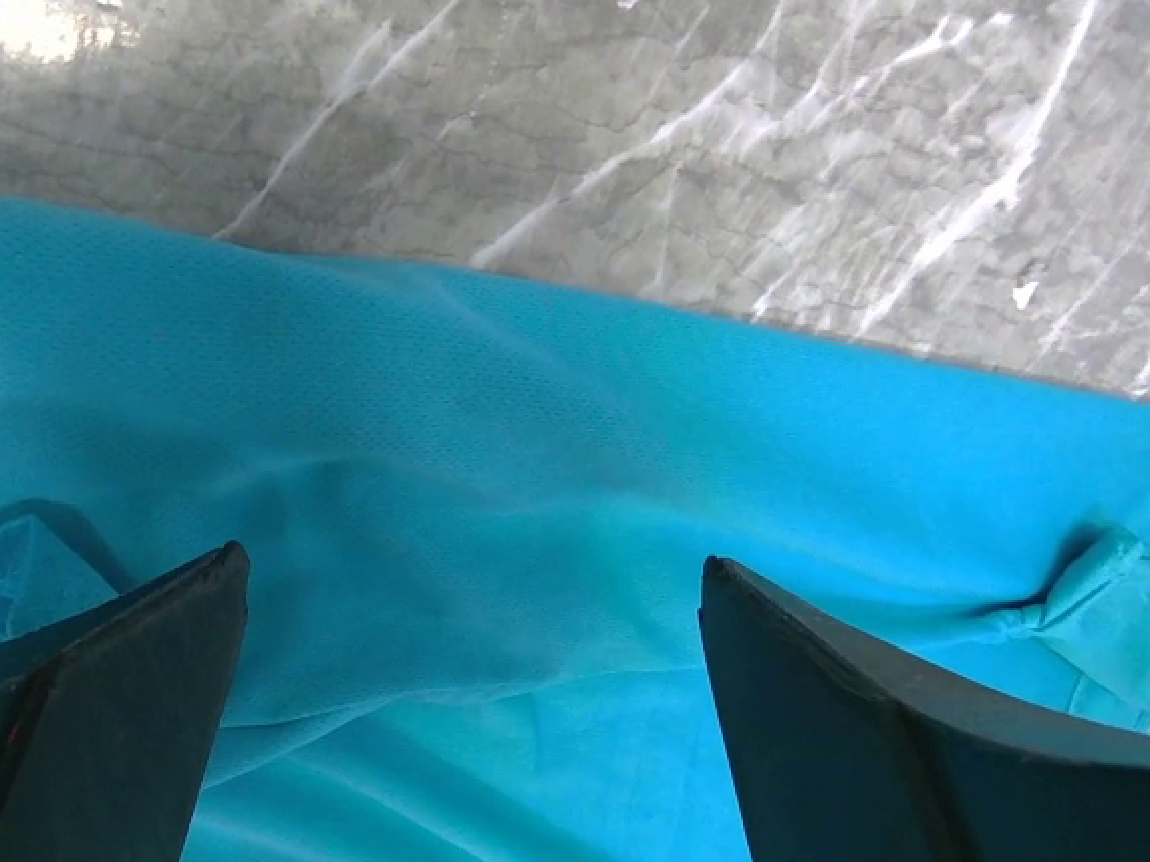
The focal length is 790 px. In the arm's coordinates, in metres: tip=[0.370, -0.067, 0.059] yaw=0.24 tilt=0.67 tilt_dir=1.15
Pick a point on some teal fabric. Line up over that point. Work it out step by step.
Teal fabric: at (480, 480)
Spot straight below the gripper: (400, 492)
Error right in the picture: about 0.021 m
Error up in the picture: about 0.000 m
Picture right, in the arm's axes = (cos(yaw), sin(yaw)) = (cos(0.24), sin(0.24)) = (0.971, 0.238)
Picture up, in the arm's axes = (-sin(yaw), cos(yaw)) = (-0.238, 0.971)
Move = error right * picture right + error up * picture up = 0.021 * (0.971, 0.238) + 0.000 * (-0.238, 0.971) = (0.020, 0.005) m
Goal = tip + move = (0.370, -0.067) + (0.020, 0.005) = (0.390, -0.062) m
Distance to move = sqrt(0.020^2 + 0.005^2) = 0.021 m
Lined up already (within 0.02 m)? 0.021 >= 0.02, so no
